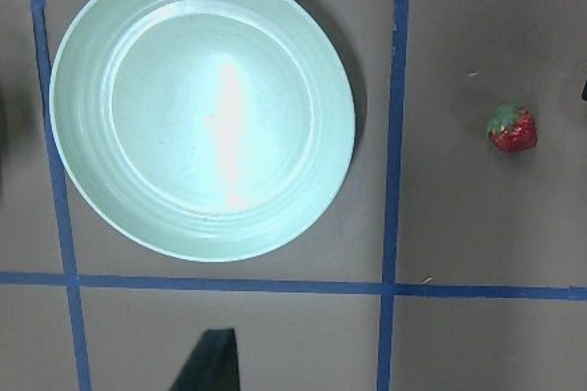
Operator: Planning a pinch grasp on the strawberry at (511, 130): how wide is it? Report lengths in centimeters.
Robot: The width across the strawberry at (511, 130) works out to 3.1 centimeters.
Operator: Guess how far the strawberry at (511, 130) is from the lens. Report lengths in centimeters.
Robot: From the viewpoint of this photo, the strawberry at (511, 130) is 40.9 centimeters away.
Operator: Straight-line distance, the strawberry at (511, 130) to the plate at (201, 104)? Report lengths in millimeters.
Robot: Between the strawberry at (511, 130) and the plate at (201, 104), the distance is 209 millimeters.
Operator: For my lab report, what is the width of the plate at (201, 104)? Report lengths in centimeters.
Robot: The width of the plate at (201, 104) is 19.8 centimeters.
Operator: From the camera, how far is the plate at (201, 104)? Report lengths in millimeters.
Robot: The plate at (201, 104) sits 423 millimeters from the camera.
